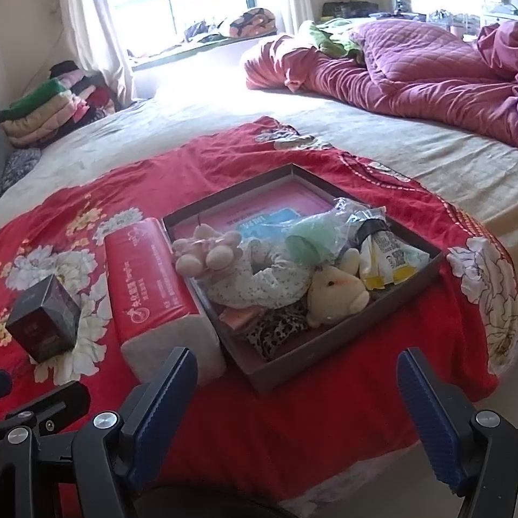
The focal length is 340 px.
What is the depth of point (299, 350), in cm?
25.6
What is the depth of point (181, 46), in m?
2.51
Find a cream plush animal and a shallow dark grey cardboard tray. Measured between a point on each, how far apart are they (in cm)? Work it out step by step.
Cream plush animal: pixel (337, 291), depth ≈ 27.6 cm
Shallow dark grey cardboard tray: pixel (317, 349), depth ≈ 26.8 cm
Gap in the image plane ≈ 4.9 cm
Depth gap = 27.6 − 26.8 = 0.8 cm
Distance = √(gap in the image plane² + depth gap²) = √(4.9² + 0.8²) = 5.0 cm
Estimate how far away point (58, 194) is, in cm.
64.5
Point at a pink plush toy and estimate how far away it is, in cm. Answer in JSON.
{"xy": [204, 253], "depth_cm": 27.4}
